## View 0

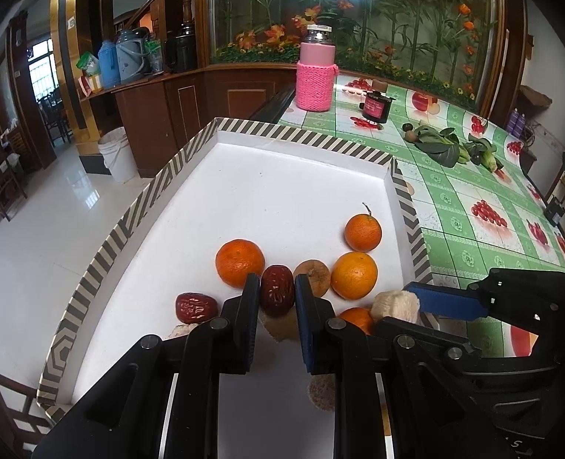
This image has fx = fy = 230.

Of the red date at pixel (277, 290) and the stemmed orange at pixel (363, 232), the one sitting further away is the stemmed orange.
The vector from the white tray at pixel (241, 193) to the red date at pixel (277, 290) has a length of 12.8 cm.
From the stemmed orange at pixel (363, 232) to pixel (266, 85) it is 123.1 cm.
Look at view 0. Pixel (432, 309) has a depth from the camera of 11.4 cm.
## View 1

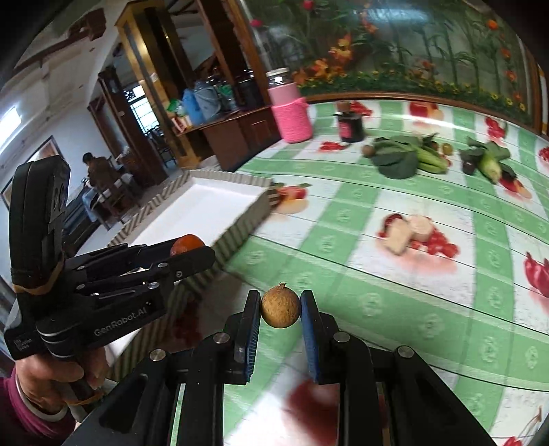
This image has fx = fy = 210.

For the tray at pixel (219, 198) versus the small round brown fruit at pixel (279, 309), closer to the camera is the small round brown fruit.
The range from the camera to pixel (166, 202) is 37.5 cm.
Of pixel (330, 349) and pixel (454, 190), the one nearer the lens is pixel (330, 349).
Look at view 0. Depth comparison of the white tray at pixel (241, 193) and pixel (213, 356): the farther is the white tray at pixel (241, 193).
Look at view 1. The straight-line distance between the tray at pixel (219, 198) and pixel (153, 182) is 370.8 cm.
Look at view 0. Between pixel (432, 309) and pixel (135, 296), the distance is 20.1 cm.
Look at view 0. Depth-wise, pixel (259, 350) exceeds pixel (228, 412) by 2.9 cm.
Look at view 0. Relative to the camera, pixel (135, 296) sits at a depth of 13.4 cm.
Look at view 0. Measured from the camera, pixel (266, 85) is 109.0 cm away.
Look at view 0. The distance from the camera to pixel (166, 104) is 105.6 cm.
